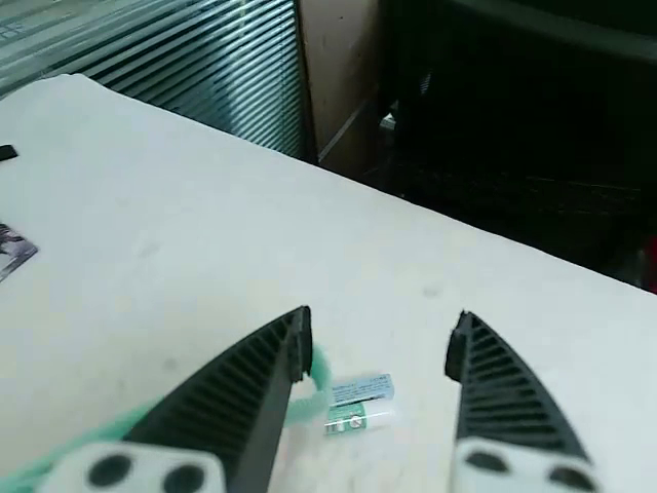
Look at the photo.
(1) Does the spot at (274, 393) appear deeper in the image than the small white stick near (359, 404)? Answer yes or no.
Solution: No
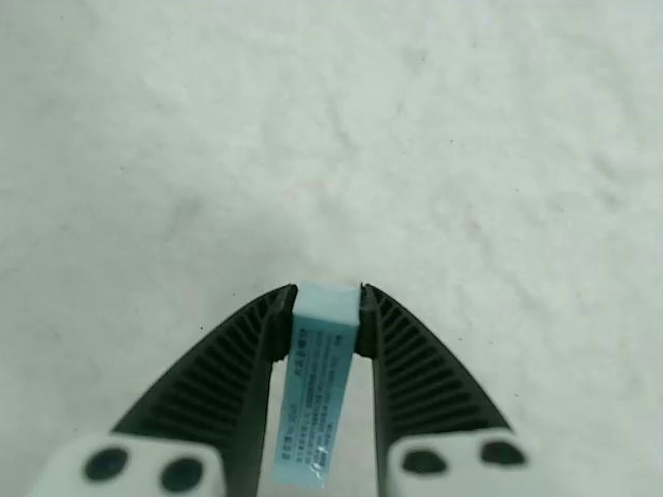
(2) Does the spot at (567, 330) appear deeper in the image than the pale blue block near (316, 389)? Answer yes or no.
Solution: Yes
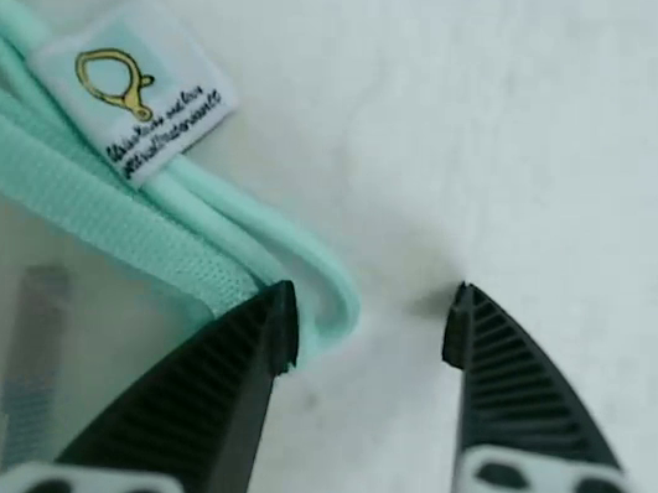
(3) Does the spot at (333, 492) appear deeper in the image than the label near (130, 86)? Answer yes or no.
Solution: Yes
